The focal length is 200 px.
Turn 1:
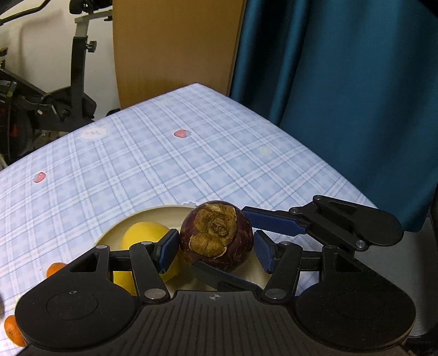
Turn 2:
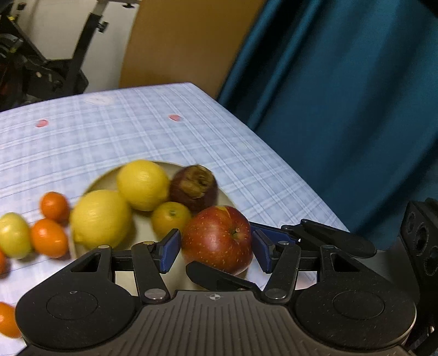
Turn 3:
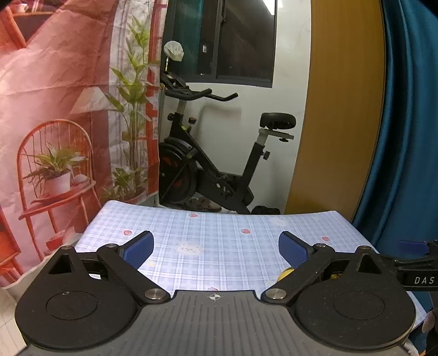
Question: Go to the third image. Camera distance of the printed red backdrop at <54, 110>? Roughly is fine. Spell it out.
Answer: Twenty-two inches

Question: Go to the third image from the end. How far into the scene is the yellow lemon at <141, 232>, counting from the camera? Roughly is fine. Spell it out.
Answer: Six inches

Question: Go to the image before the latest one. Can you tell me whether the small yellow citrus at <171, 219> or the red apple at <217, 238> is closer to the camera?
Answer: The red apple

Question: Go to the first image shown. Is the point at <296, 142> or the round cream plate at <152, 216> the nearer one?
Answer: The round cream plate at <152, 216>

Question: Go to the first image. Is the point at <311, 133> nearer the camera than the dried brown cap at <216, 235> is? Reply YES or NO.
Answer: NO

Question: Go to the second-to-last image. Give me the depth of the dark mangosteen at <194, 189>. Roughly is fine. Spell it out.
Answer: Eight inches

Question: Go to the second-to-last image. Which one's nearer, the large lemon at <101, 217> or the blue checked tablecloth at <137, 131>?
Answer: The large lemon

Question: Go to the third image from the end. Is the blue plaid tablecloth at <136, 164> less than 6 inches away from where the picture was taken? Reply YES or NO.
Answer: NO

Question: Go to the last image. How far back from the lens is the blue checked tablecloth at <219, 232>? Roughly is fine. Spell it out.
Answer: Twenty-two inches

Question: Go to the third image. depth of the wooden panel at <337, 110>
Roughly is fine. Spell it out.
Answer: Twenty-four inches

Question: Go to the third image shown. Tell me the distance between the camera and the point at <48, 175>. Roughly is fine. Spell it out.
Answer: Twenty-four inches

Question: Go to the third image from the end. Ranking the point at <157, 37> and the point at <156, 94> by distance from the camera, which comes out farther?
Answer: The point at <156, 94>

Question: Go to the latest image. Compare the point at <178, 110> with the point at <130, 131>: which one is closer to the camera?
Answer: The point at <130, 131>

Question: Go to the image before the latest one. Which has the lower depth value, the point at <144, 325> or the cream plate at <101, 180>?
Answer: The point at <144, 325>

